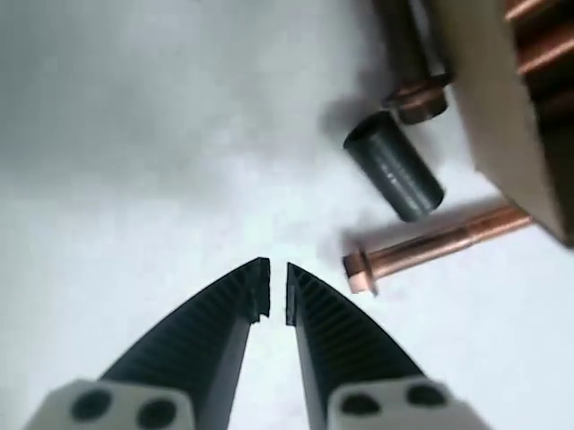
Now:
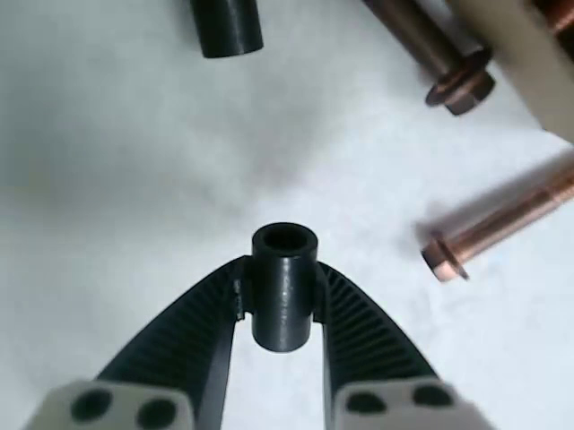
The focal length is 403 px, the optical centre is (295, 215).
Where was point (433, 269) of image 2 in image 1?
[350, 276]
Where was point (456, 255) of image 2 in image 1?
[374, 269]
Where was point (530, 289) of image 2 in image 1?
[429, 320]
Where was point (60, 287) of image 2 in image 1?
out of view
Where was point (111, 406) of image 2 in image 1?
on the gripper
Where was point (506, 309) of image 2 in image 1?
[403, 334]
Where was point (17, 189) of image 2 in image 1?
out of view
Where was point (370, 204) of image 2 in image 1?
[307, 199]
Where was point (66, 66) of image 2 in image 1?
out of view
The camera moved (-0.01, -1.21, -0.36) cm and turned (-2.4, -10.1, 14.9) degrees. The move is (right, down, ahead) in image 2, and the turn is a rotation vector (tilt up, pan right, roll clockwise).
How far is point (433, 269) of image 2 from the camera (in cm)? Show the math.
Same point in image 1: (350, 276)
Lens distortion: small
Corrected for the turn = (350, 276) rotated by (2.4, 10.1, -14.9) degrees = (436, 235)
Shift in y = 235 − 269 = -34 px
Pixels from centre = 235 − 215 = 20 px
Depth = (focal length × move down − pixels from centre × move ahead) ÷ shift = (403 × (-1.21) − 20 × (-0.36)) ÷ (-34) = (-487.63 − (-7.2)) ÷ (-34) = -480.43 ÷ (-34) = 14.1 cm
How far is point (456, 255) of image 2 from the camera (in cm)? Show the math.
Same point in image 1: (374, 269)
Lens distortion: small
Corrected for the turn = (374, 269) rotated by (2.4, 10.1, -14.9) degrees = (460, 222)
Shift in y = 222 − 255 = -33 px
Pixels from centre = 222 − 215 = 7 px
Depth = (focal length × move down − pixels from centre × move ahead) ÷ shift = (403 × (-1.21) − 7 × (-0.36)) ÷ (-33) = (-487.63 − (-2.52)) ÷ (-33) = -485.11 ÷ (-33) = 14.7 cm
